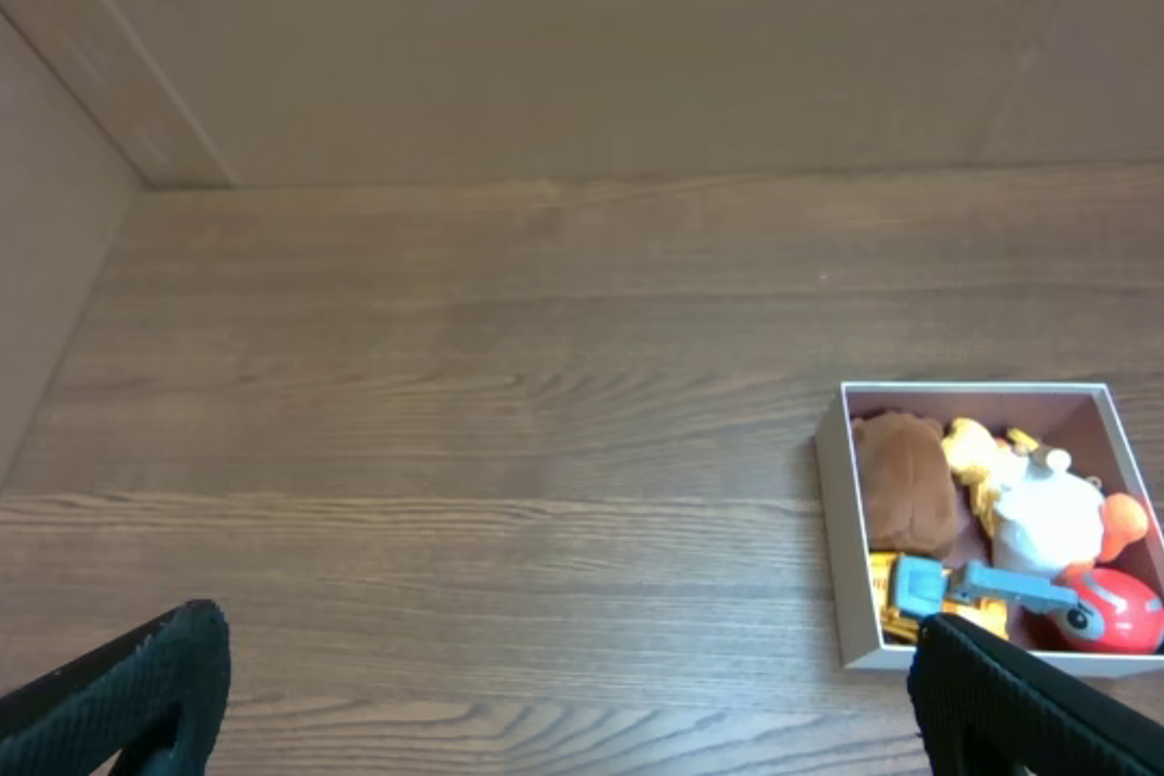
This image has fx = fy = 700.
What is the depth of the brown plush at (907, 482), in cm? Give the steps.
Actual size ≈ 10.0 cm
Endpoints: (897, 413), (917, 552)
Size in the image = √((917 − 897)² + (552 − 413)²) = 140 px
Depth = focal length × actual size / size in the image = 700 × 10.0 / 140 = 50.0 cm
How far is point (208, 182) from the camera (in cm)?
78.2
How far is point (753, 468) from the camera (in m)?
0.591
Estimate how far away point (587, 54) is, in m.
0.627
